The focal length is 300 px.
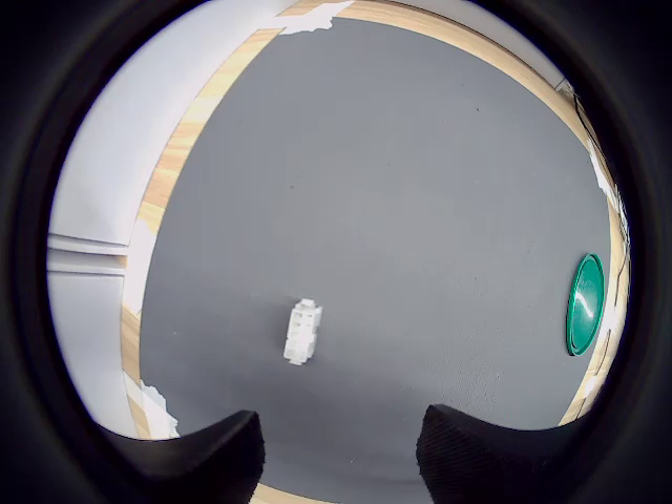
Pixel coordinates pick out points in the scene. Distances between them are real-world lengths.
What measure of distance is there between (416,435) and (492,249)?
4.60 inches

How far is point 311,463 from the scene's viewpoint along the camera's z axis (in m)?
0.139

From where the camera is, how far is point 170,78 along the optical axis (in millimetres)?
117

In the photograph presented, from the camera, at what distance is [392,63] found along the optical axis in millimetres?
156

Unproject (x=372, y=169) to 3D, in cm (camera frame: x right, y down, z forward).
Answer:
(1.7, -4.8, 15.0)

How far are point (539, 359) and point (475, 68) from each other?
0.229 m

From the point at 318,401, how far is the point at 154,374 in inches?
4.77

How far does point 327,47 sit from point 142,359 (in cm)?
27.2

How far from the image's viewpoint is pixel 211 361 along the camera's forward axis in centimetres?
14.7

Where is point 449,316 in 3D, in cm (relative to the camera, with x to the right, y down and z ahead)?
(5.7, 2.9, 14.2)

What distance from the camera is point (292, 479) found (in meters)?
0.138

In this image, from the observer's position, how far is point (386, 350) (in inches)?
5.62

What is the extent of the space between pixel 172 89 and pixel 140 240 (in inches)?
4.48

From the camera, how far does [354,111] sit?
6.06 inches

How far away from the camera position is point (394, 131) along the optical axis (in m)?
0.152

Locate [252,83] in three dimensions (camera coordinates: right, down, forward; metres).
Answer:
(-0.061, -0.126, 0.161)

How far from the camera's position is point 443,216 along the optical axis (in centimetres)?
14.6

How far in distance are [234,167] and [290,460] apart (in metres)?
0.185
